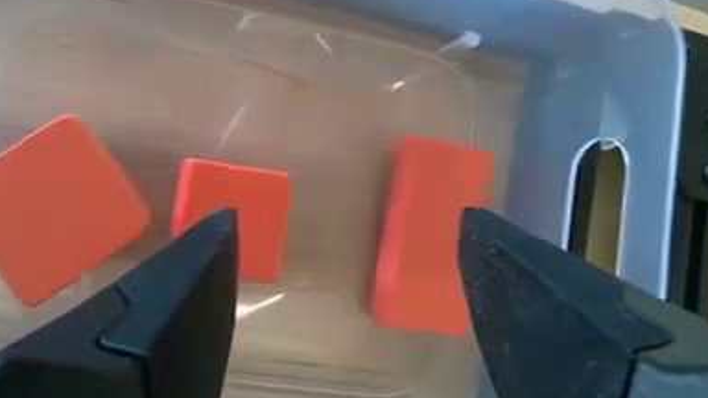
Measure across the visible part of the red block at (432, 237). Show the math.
Physical size ≈ 6.2 cm
Endpoints: (417, 329), (448, 142)
Size in pixels = √((448 − 417)² + (329 − 142)²) = 190 px
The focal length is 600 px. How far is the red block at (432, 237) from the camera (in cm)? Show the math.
Distance = focal length × physical size ÷ size in pixels = 600 × 6.2 ÷ 190 = 19.6 cm
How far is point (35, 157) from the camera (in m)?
0.123
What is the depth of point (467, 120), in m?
0.221
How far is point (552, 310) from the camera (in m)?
0.074
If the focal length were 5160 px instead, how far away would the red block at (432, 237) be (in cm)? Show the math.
Distance = focal length × physical size ÷ size in pixels = 5160 × 6.2 ÷ 190 = 168.4 cm
